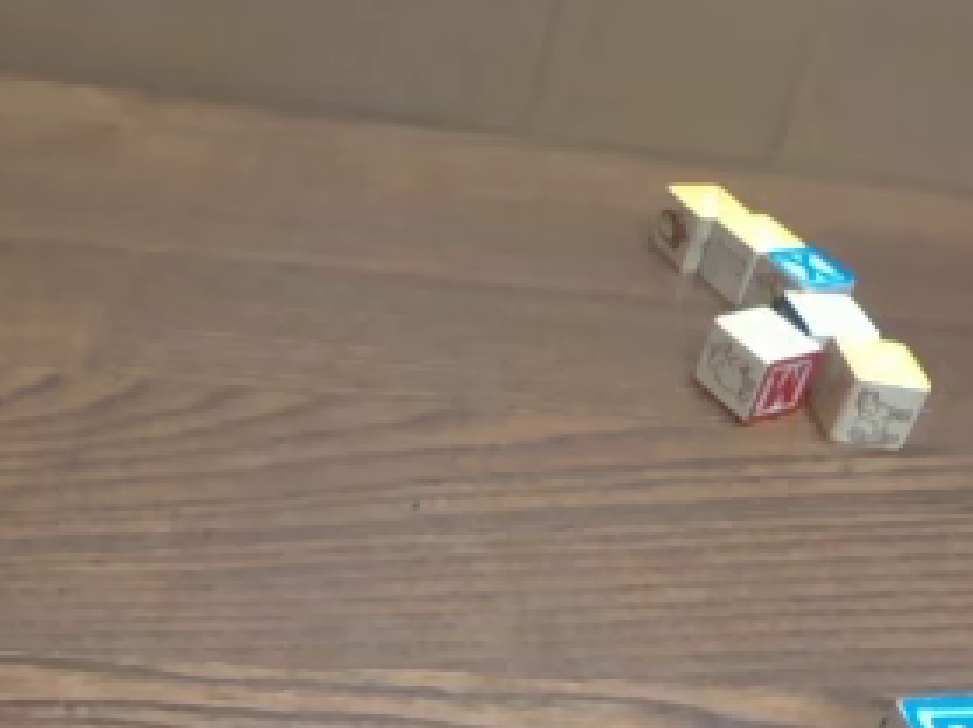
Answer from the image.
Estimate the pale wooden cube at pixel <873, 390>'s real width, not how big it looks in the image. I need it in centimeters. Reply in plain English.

The pale wooden cube at pixel <873, 390> measures 3.7 centimeters across.

